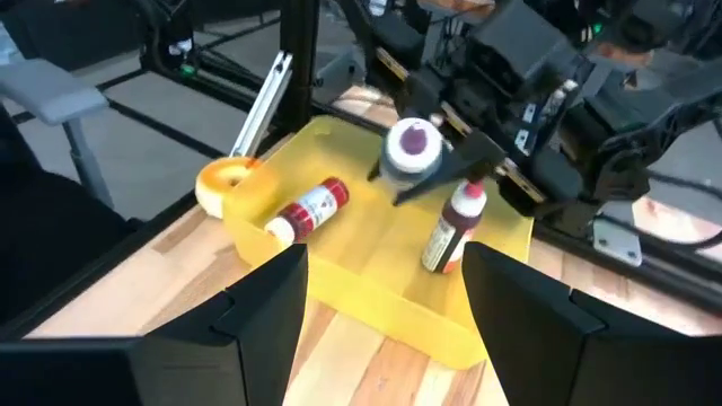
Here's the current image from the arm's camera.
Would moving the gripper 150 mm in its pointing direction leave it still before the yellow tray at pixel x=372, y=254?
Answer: Yes.
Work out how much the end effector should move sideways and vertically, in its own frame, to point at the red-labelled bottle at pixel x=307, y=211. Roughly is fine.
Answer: 62 mm left, 79 mm down.
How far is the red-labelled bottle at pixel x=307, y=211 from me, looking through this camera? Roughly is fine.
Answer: 355 mm.
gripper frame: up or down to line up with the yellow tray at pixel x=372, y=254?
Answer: Down.
